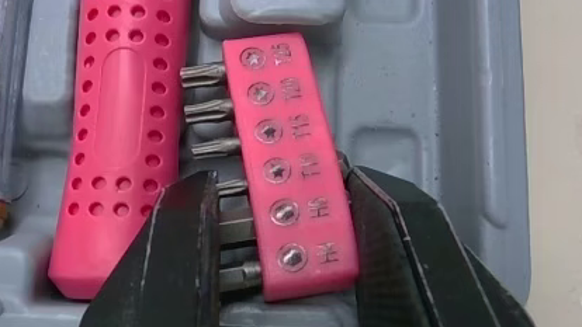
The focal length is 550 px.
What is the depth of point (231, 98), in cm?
10.1
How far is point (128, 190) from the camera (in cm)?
9.9
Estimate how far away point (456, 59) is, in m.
0.10
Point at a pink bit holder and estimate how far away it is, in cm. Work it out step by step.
Location: (288, 164)
Endpoints: (269, 35), (313, 293)
Apparent size = √((313 − 269)² + (293 − 35)²) = 262 px
True size ≈ 4.8 cm
Distance from the camera = focal length × true size ÷ apparent size = 550 × 4.8 ÷ 262 = 10.1 cm
